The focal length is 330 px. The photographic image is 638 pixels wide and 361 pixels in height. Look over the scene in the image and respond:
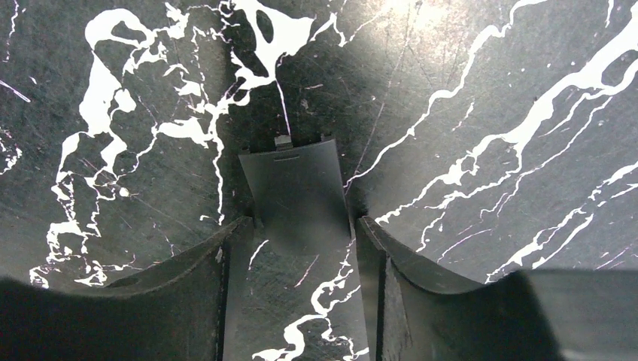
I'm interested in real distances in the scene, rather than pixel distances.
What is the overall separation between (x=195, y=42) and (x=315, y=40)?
0.04m

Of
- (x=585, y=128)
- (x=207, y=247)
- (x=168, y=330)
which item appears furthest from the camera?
(x=585, y=128)

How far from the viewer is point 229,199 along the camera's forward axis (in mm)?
144

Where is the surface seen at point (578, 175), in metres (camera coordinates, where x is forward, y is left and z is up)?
(0.137, -0.110, 0.004)

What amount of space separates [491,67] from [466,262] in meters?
0.10

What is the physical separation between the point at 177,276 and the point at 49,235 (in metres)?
0.12

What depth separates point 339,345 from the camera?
0.686 feet

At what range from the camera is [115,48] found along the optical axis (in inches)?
4.30

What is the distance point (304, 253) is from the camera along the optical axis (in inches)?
6.18

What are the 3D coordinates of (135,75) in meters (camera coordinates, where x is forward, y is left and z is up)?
(0.114, 0.065, 0.038)

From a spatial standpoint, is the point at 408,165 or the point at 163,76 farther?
the point at 408,165

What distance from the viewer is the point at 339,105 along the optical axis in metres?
0.12

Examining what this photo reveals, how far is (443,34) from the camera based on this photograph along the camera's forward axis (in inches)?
4.21

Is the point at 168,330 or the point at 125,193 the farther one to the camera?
the point at 125,193

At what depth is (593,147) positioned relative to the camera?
0.427 ft

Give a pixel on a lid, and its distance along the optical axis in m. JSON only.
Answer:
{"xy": [295, 184], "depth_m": 0.134}

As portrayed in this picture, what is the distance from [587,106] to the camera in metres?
0.12

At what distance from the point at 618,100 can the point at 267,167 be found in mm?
134
